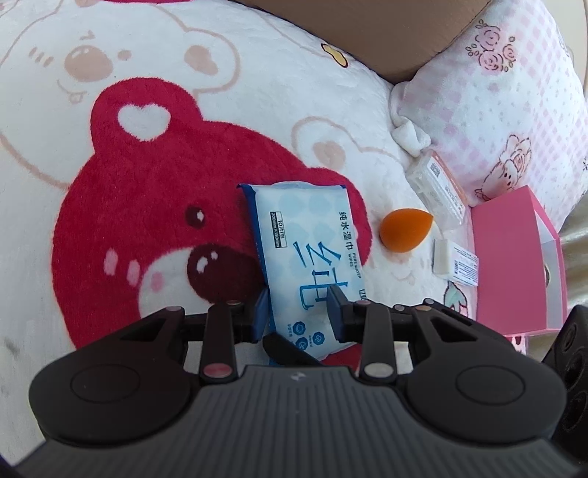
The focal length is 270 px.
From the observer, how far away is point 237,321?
3.95 inches

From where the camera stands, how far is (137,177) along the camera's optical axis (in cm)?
14.5

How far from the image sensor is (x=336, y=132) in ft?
0.805

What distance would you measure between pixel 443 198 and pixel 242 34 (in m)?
0.275

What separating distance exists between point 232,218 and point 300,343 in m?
0.087

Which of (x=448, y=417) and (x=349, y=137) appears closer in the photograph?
(x=448, y=417)

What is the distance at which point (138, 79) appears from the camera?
157mm

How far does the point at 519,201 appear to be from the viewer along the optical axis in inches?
11.46

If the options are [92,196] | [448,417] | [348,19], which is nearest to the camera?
[448,417]

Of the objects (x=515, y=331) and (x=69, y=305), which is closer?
(x=69, y=305)

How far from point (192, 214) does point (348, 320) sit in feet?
0.360

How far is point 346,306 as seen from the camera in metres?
0.111

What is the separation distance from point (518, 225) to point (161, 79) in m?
0.436

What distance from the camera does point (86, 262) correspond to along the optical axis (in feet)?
0.383

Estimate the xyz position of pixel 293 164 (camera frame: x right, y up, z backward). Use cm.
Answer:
(-0.2, 4.9, -21.1)

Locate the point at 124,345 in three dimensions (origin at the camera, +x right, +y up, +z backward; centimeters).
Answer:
(-4.9, -3.4, -6.2)

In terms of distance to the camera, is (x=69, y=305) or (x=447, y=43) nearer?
(x=69, y=305)

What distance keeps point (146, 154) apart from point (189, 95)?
0.060 m

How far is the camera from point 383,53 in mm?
287

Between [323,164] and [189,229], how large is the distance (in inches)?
4.93

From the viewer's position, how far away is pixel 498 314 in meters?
0.278

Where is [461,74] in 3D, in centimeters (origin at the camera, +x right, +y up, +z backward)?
(20.8, 19.2, -26.0)

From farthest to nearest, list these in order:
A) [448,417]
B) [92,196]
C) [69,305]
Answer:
[92,196] → [69,305] → [448,417]
